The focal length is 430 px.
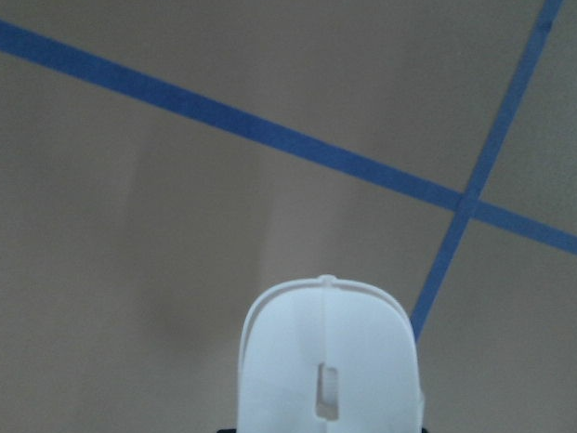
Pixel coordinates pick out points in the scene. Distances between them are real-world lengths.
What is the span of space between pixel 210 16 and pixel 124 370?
161 millimetres

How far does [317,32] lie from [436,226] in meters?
0.116

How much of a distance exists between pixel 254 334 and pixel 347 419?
0.130 ft

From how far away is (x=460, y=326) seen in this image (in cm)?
25.1

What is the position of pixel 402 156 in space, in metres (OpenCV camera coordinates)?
(0.057, -0.030, 0.216)

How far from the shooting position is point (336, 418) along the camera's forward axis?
0.135 metres

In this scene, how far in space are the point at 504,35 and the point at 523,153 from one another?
0.063 m

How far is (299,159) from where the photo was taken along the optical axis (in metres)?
0.201

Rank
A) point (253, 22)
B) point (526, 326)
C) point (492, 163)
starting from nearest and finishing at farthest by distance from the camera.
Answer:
point (253, 22) < point (492, 163) < point (526, 326)

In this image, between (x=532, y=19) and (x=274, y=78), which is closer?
(x=274, y=78)

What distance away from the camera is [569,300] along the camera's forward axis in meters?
0.273

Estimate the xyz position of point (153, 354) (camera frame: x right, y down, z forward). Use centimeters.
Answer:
(-6.3, 6.5, 20.2)

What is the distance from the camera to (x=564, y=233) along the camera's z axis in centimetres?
25.8

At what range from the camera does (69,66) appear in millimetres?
166

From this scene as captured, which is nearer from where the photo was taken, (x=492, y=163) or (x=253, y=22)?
(x=253, y=22)

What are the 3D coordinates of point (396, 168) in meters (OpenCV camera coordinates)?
(0.054, -0.024, 0.216)

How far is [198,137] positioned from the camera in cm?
18.6

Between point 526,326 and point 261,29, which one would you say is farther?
point 526,326

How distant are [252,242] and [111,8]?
0.366 ft

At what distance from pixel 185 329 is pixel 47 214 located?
7.8 cm

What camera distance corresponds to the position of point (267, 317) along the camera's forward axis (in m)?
0.144

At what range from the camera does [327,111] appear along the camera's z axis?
19.9cm

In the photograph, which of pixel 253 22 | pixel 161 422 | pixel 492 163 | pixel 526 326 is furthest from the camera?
pixel 526 326
